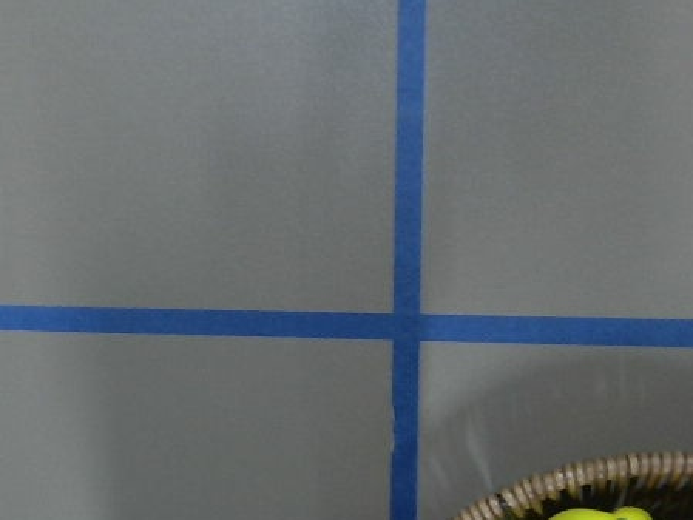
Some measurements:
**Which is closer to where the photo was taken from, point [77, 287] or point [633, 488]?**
point [633, 488]

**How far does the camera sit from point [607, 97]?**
25.8 centimetres

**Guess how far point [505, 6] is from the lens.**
25.9 centimetres

